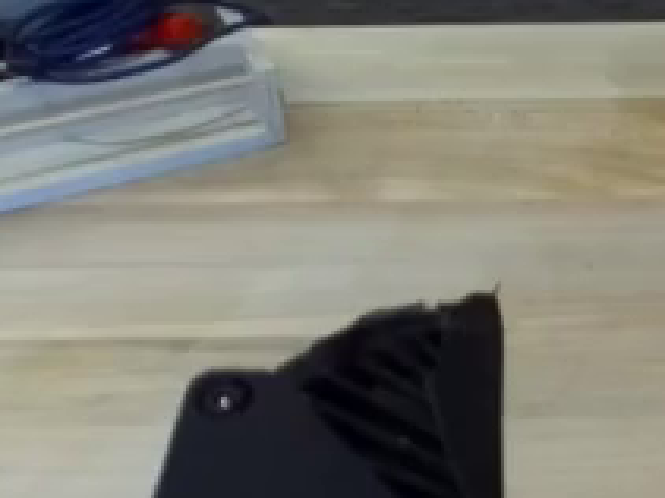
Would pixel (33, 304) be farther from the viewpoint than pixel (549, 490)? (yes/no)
Yes
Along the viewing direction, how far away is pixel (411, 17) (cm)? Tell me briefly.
Its depth is about 268.1 centimeters.
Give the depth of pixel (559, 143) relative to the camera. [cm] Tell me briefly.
It's roughly 54.6 centimeters from the lens.
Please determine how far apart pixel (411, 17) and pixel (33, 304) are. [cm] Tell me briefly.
roughly 228.8 centimeters
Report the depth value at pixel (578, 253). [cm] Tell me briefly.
Depth: 47.4 centimeters.
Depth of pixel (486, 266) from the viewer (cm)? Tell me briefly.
I'd say 47.5 centimeters.
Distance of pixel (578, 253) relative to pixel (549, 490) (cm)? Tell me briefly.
roughly 13.0 centimeters
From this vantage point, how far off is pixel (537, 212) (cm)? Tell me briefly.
About 50.2 centimeters.
